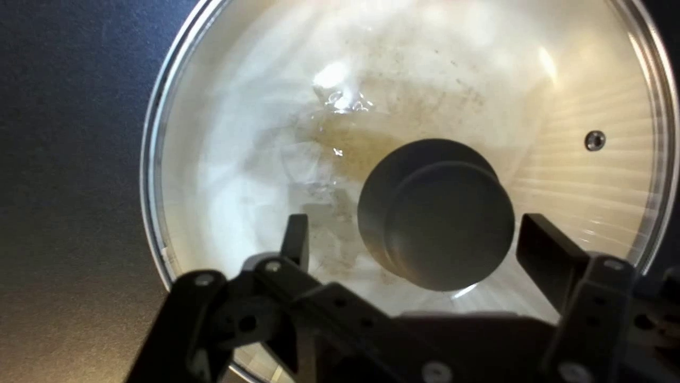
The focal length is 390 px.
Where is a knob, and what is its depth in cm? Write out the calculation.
Position in the image: (448, 225)
Edge pixels: (395, 149), (473, 284)
Size in the image = √((473 − 395)² + (284 − 149)²) = 156 px
Actual size ≈ 6.2 cm
Distance = focal length × actual size / size in the image = 390 × 6.2 / 156 = 15.5 cm
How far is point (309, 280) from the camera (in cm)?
10.9
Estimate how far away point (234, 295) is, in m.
0.11
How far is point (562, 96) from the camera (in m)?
0.24
